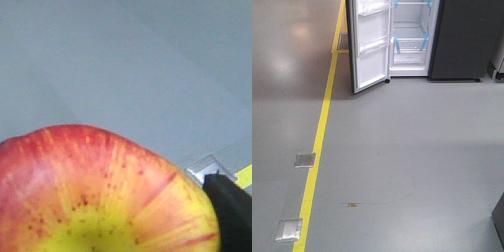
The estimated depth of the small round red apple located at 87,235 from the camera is 0.100 m.
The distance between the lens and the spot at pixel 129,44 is 1.905 m.
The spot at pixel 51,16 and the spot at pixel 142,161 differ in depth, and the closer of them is the spot at pixel 142,161.
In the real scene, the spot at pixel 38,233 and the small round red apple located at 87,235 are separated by 0.011 m, point to point.
